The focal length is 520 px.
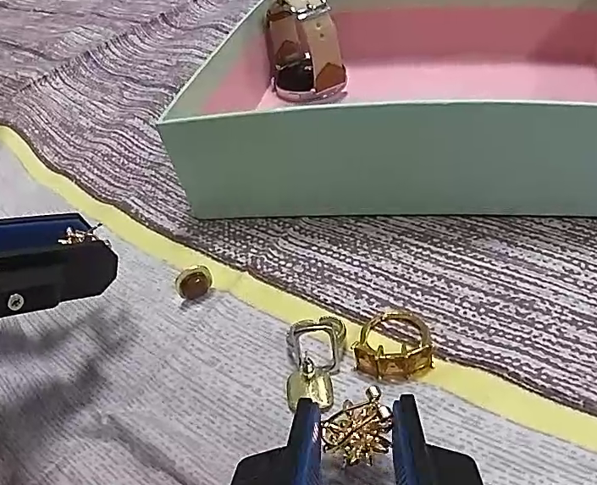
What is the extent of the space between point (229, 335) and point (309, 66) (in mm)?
161

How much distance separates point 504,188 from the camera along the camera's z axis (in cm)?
17.5

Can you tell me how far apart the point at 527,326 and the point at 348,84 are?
18.4 centimetres

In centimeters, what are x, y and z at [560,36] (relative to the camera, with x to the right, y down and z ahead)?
(14.7, -12.3, 25.7)

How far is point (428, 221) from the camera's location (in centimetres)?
19.2

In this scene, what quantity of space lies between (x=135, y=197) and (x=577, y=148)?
189 millimetres

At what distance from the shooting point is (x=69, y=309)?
0.191 meters

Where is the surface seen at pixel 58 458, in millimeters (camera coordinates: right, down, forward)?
(-77, 65, 140)

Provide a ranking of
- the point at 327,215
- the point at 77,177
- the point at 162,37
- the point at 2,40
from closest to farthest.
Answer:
1. the point at 327,215
2. the point at 77,177
3. the point at 162,37
4. the point at 2,40

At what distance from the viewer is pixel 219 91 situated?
0.787 feet

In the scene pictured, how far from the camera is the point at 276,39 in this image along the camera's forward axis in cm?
28.8

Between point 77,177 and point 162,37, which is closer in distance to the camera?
point 77,177

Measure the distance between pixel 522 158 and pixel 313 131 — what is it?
0.238 ft

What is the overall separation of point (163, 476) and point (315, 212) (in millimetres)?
115

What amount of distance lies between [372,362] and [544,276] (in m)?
0.067

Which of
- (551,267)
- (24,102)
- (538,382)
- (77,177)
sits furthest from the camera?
(24,102)

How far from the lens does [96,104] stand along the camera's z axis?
1.019ft

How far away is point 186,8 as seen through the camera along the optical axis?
0.402 m

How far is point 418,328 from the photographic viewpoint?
0.157 metres

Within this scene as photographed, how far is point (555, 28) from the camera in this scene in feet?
0.835

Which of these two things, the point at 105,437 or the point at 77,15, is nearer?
the point at 105,437

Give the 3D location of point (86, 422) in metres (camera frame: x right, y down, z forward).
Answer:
(-0.069, 0.056, 0.150)
